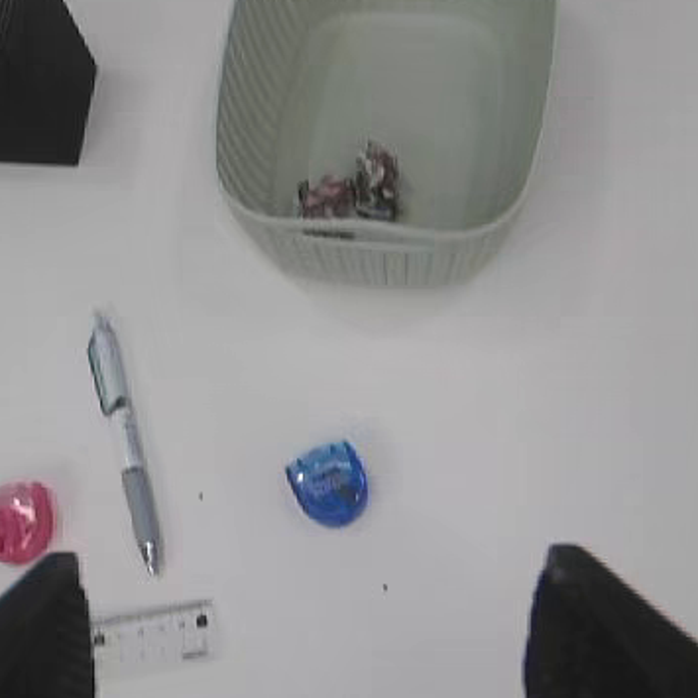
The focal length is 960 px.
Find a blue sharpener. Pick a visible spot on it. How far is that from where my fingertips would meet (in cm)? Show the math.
Where the fingertips would meet: pixel (303, 576), depth ≈ 12.1 cm
Blue sharpener: pixel (329, 482), depth ≈ 47.2 cm
Forward = object depth - fingertip depth = 47.2 - 12.1 = 35.1 cm
Right of the fingertips ≈ 0.9 cm
Down from the fingertips ≈ 2.8 cm
Distance = √(forward² + right² + down²) = √(35.1² + 0.9² + 2.8²) = 35.2 cm
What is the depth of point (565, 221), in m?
0.526
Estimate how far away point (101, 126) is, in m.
0.574
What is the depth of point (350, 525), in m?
0.483
